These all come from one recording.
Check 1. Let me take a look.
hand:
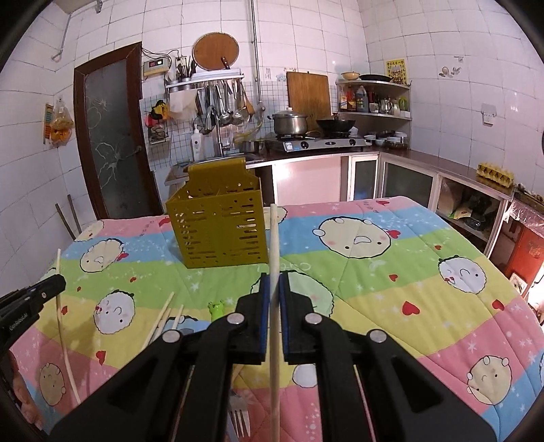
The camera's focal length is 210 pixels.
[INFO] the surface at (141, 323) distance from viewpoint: 0.24m
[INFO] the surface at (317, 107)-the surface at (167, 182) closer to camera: the surface at (167, 182)
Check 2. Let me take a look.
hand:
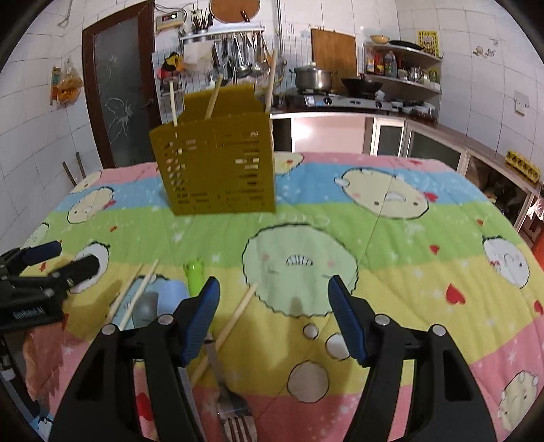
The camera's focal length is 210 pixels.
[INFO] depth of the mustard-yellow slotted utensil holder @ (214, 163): 0.24m
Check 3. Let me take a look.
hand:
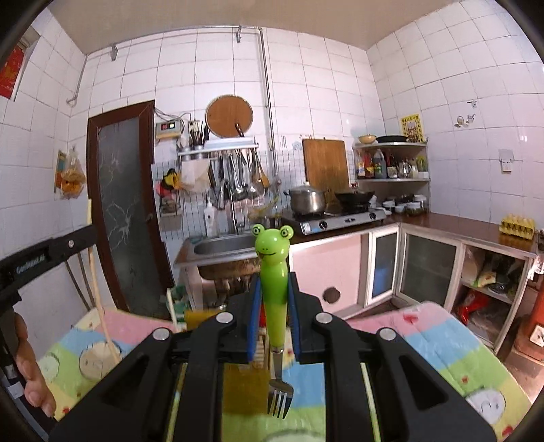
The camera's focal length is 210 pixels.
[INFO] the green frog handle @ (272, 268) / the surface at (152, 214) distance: 1.59m
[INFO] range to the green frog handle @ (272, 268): 0.11m
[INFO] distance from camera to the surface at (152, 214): 1.41m
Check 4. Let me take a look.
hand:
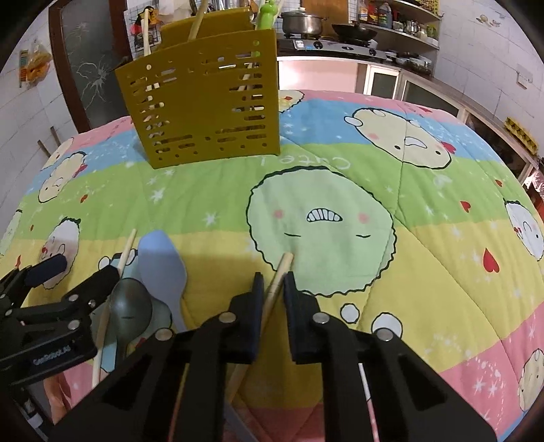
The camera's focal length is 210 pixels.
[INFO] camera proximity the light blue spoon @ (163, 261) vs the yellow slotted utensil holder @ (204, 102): the light blue spoon
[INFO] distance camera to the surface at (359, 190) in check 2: 0.29m
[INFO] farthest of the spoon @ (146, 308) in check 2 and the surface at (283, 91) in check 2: the surface at (283, 91) in check 2
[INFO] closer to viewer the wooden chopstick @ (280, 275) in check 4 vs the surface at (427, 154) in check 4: the wooden chopstick @ (280, 275) in check 4
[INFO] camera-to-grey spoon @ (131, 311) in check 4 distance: 0.11m
